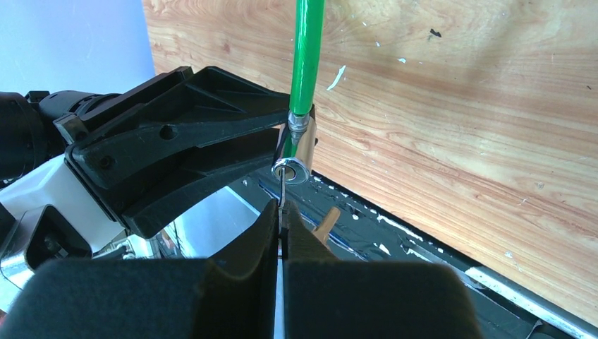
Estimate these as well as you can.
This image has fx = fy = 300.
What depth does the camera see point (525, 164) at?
about 193 mm

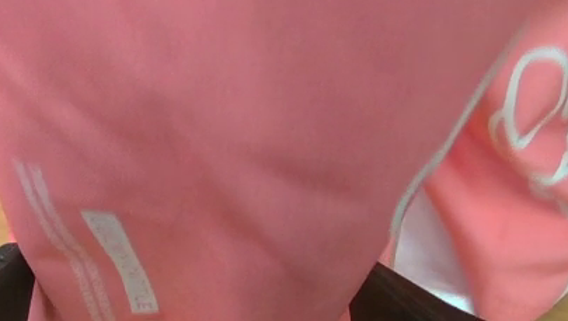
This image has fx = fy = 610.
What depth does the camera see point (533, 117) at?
about 144 mm

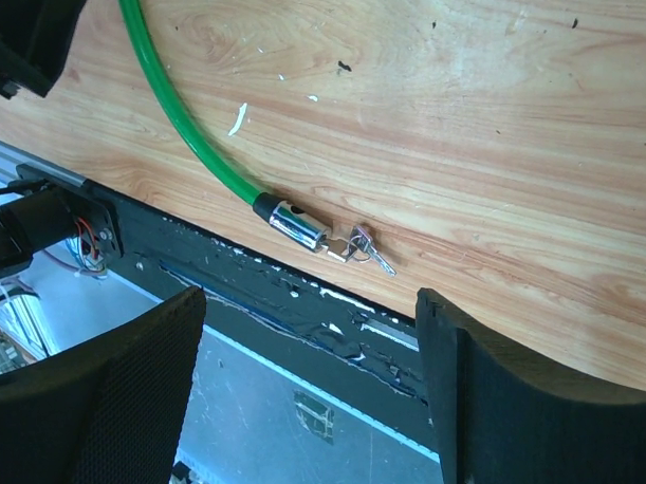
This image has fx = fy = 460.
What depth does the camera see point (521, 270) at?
about 249 mm

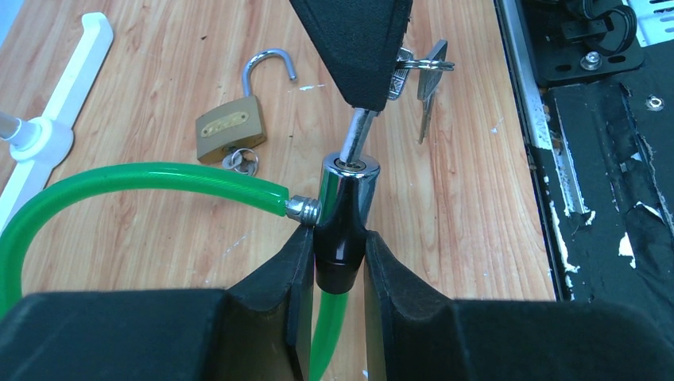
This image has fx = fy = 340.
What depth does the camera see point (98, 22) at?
about 437 mm

